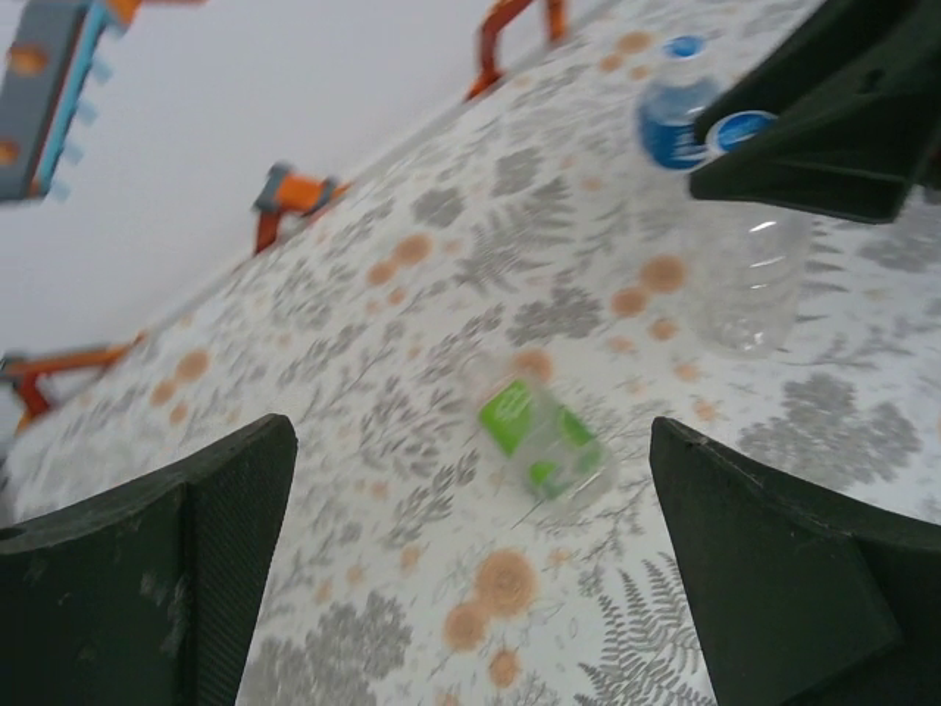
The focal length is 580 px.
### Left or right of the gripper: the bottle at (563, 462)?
right

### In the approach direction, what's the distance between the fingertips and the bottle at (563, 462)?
11.6 centimeters

